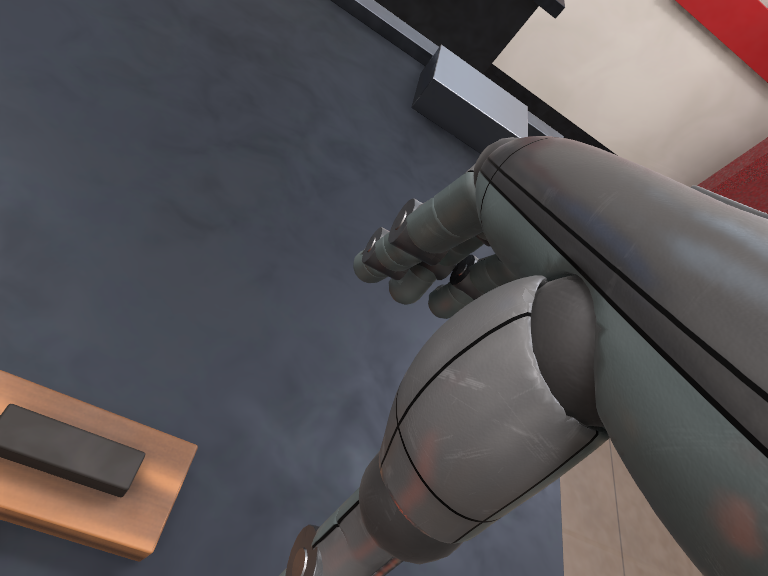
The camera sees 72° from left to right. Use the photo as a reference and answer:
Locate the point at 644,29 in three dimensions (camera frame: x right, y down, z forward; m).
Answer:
(1.279, -1.270, 2.594)

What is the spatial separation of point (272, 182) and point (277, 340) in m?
0.191

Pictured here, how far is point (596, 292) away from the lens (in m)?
0.082

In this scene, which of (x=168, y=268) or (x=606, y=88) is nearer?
(x=168, y=268)

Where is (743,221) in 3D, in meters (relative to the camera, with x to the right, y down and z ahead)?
(0.052, -0.010, 0.076)

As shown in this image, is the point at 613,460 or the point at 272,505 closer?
the point at 272,505

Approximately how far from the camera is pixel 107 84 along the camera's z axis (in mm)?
529

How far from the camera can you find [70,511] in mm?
306

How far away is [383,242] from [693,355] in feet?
0.492

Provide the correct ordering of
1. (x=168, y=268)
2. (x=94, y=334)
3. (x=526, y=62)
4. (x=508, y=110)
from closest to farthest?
(x=94, y=334), (x=168, y=268), (x=508, y=110), (x=526, y=62)

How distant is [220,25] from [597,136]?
2.843 m

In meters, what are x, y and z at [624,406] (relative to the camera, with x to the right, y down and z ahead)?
(0.033, 0.016, 0.072)

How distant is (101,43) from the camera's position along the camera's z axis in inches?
21.72

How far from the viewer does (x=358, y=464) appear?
0.461 meters

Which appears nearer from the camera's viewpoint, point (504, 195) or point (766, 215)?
point (766, 215)

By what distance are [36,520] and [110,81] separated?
419mm

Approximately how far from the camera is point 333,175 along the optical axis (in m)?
0.636

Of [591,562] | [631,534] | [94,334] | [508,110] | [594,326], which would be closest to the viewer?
[594,326]

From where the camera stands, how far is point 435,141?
2.609ft

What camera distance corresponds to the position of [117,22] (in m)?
0.579

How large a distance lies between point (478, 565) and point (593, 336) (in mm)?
461

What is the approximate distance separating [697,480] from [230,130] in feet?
1.955

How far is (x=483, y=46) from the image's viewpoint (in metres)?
1.710
